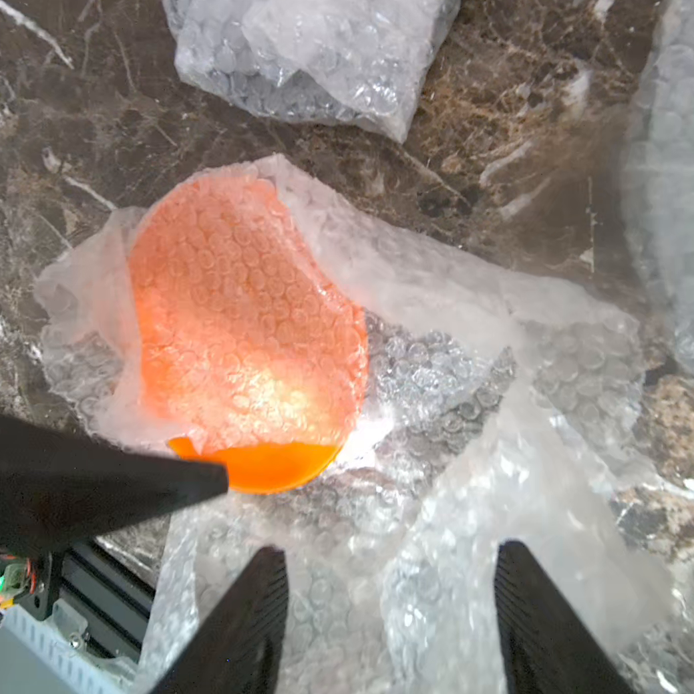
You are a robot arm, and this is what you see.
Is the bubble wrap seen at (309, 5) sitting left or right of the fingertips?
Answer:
Left.
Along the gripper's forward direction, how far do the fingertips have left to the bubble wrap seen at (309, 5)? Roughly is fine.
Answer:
About 0.14 m.
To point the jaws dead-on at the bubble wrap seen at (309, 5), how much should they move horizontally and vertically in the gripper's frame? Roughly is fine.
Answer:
Left 0.03 m, then up 0.11 m.
